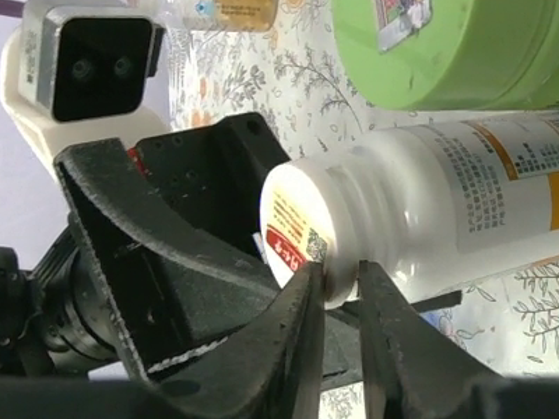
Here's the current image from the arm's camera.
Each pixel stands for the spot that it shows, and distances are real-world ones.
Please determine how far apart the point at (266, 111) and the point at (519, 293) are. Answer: 0.273 m.
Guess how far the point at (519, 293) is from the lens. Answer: 0.232 m.
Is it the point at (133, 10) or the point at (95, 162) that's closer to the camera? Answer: The point at (95, 162).
